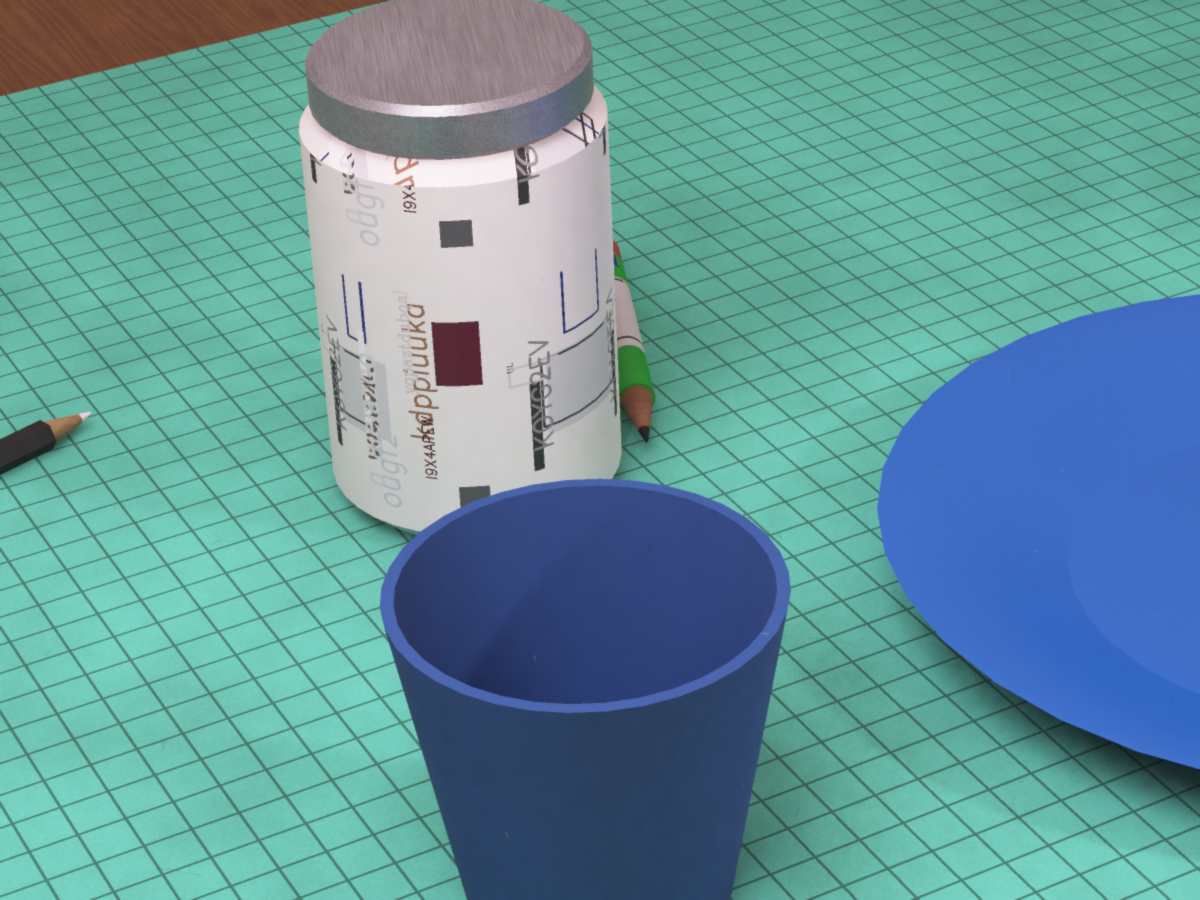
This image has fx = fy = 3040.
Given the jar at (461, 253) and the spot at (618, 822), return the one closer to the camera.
spot at (618, 822)
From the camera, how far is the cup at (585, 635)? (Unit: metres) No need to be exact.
0.71
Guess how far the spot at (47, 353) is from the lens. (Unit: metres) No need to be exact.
0.93
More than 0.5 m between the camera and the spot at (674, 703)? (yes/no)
Yes.
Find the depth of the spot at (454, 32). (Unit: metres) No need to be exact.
0.80
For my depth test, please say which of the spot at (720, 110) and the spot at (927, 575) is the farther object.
spot at (720, 110)
